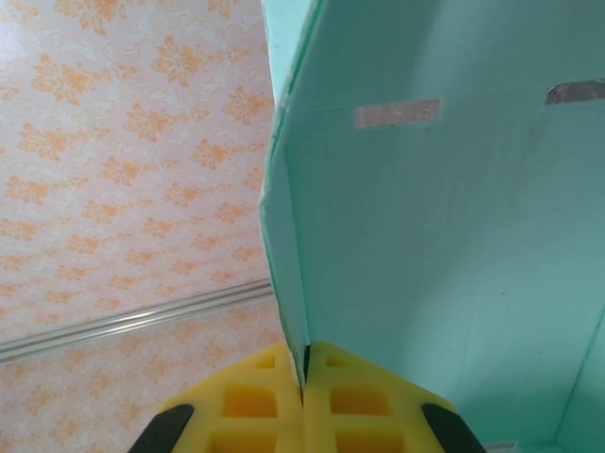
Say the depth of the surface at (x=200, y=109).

45.9 cm

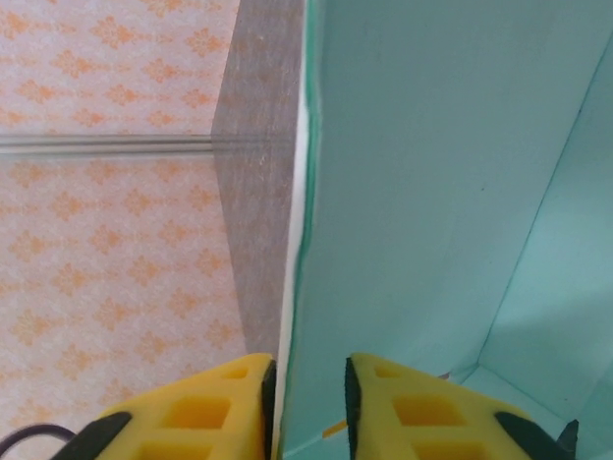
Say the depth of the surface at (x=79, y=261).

70.0 cm

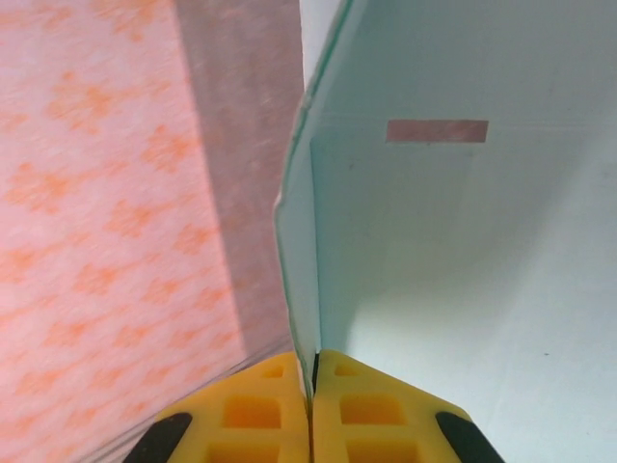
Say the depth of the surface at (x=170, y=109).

37.9 cm

